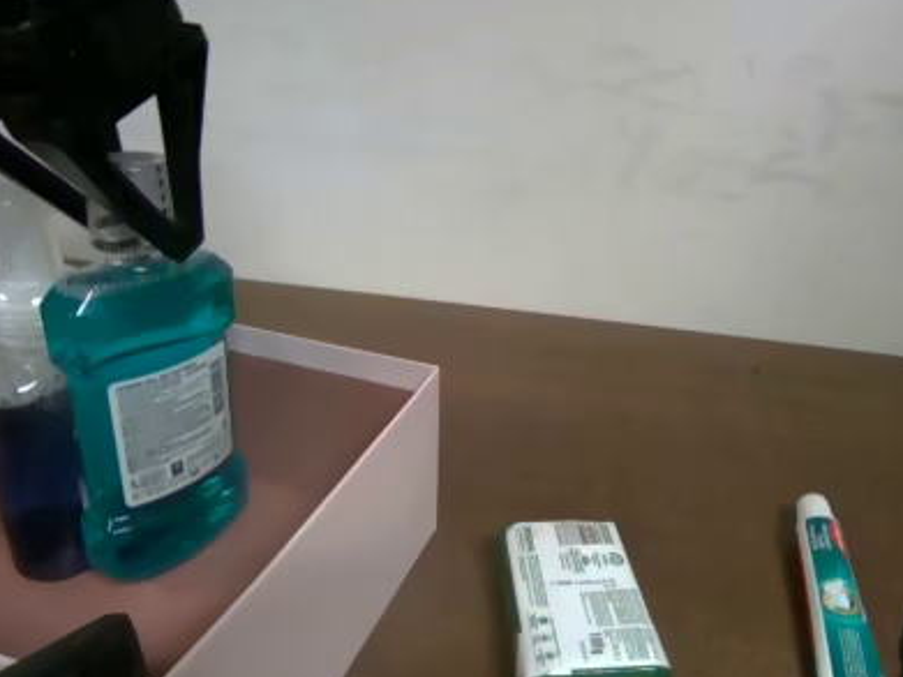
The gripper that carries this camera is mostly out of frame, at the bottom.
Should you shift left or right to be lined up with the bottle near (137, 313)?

left

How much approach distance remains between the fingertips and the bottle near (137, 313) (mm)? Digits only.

187

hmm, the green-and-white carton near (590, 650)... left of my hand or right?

right

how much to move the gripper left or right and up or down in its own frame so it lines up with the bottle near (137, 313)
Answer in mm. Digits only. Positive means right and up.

(-136, -20)

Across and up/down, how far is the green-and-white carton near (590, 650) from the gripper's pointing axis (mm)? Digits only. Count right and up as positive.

(32, -138)

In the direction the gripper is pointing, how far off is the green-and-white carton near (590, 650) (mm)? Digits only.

143

